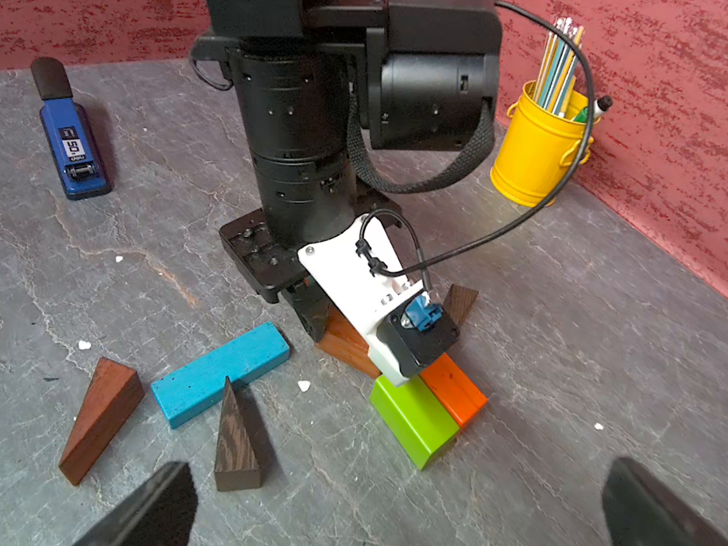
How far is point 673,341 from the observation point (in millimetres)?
421

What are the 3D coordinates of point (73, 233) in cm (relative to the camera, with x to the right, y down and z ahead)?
(-25.0, -3.3, 38.9)

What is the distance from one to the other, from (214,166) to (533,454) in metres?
0.406

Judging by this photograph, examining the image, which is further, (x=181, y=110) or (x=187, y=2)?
(x=187, y=2)

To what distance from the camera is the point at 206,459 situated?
290 millimetres

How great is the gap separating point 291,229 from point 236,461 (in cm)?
13.1

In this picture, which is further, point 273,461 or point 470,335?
point 470,335

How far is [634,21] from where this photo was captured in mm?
486

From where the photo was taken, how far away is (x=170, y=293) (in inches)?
14.37

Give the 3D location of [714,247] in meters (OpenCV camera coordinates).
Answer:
(0.428, -0.029, 0.493)

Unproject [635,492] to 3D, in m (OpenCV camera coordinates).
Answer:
(0.056, 0.042, 0.087)

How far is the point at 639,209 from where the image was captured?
21.82 inches

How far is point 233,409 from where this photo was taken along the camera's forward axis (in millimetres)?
282

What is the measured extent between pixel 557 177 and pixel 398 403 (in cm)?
34.6

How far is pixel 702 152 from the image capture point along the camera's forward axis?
1.546 feet

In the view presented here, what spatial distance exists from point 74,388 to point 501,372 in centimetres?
31.7

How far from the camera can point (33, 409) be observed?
11.60 inches

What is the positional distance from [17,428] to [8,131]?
322 millimetres

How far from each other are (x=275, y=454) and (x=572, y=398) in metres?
0.244

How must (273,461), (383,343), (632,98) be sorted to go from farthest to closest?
(632,98)
(273,461)
(383,343)

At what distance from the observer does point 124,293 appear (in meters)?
0.359

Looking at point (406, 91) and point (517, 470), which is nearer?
point (406, 91)

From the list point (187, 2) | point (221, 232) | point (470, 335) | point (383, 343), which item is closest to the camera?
point (383, 343)
